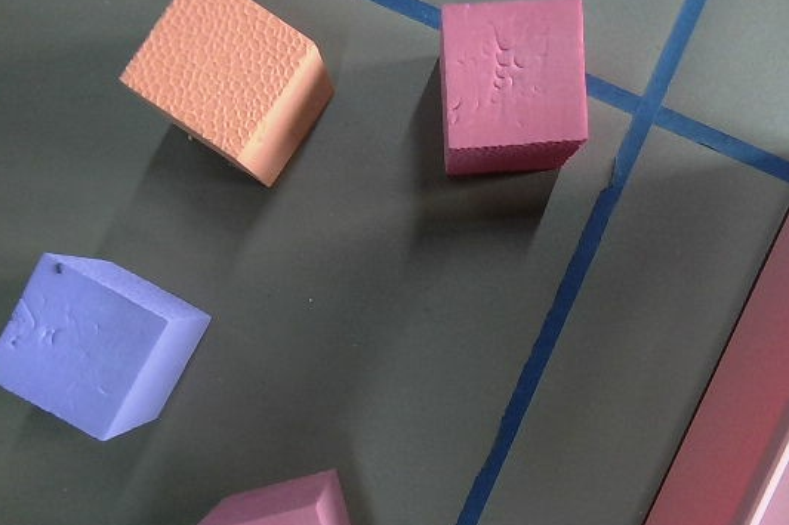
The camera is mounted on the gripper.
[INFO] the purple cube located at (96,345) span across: 7.7 centimeters
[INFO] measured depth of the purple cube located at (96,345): 28.8 centimeters
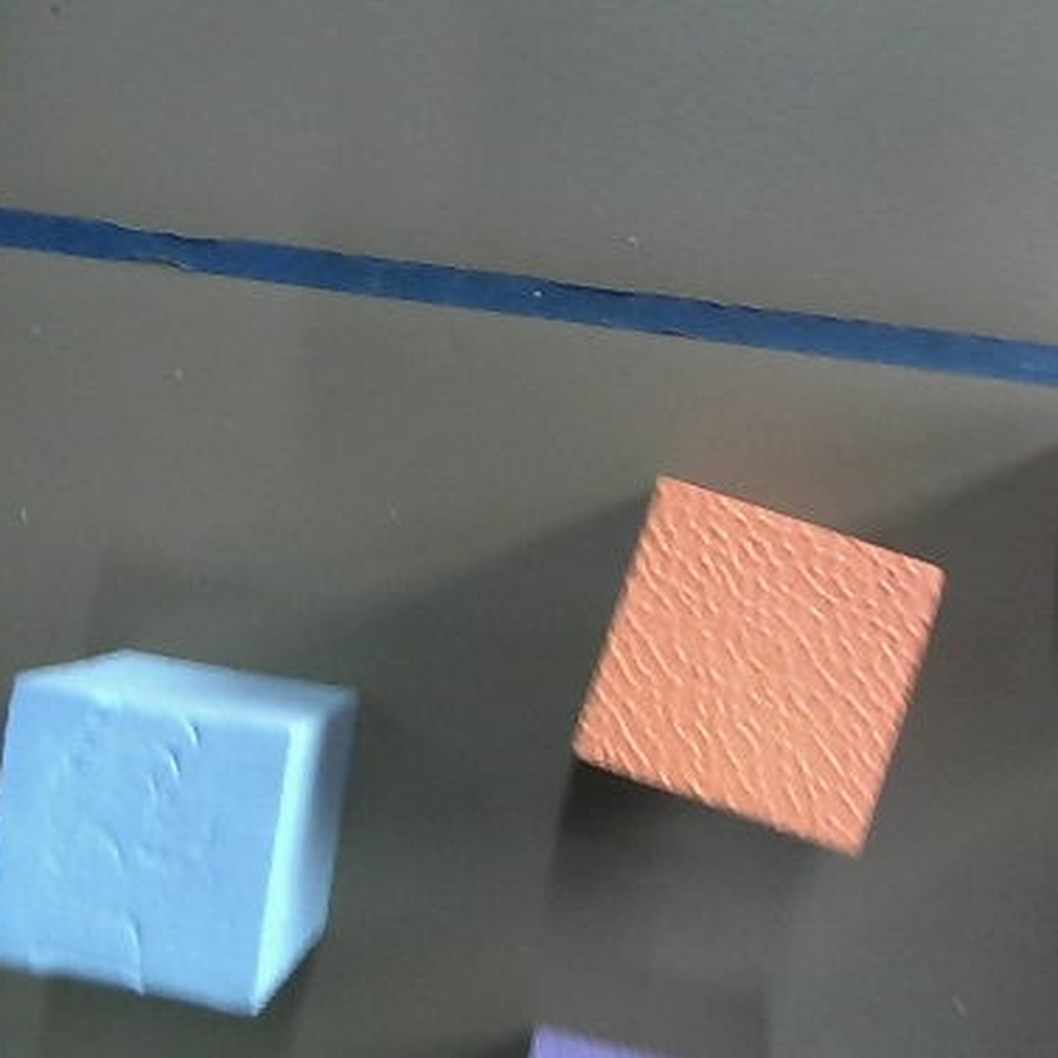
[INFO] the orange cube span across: 6.0 centimeters
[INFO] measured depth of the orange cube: 26.0 centimeters
